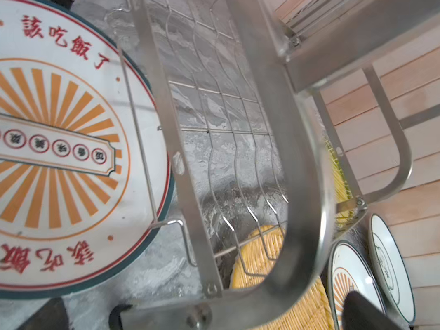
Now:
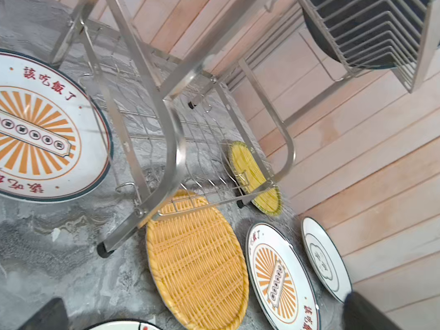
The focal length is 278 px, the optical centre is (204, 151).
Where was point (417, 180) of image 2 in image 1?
out of view
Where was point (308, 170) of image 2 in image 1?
[377, 153]
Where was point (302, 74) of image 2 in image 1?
hidden
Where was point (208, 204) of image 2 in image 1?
hidden
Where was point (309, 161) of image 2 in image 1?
[381, 143]
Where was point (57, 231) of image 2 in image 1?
out of view
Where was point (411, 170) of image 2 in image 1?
out of view
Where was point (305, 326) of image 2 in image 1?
out of view
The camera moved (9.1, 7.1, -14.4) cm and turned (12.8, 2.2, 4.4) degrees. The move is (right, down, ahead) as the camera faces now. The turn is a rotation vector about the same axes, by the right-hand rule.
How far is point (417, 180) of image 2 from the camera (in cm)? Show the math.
Same point in image 1: out of view, so can't triangulate
Depth ≈ 65.9 cm
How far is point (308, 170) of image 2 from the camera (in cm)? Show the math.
Same point in image 1: (377, 153)
Lens distortion: small
Corrected for the turn = (377, 153) rotated by (-12.8, -2.2, -4.4) degrees = (368, 202)
Parallax in x = 368 - 308 = 60 px
Pixels from centre = 368 - 204 = 164 px
Depth = (focal length · move right - pixels from centre · move ahead) / parallax = (278 · 9.1 - 164 · (-14.4)) / 60 = (2529.8 - (-2361.6)) / 60 = 4891.4 / 60 = 81.5 cm
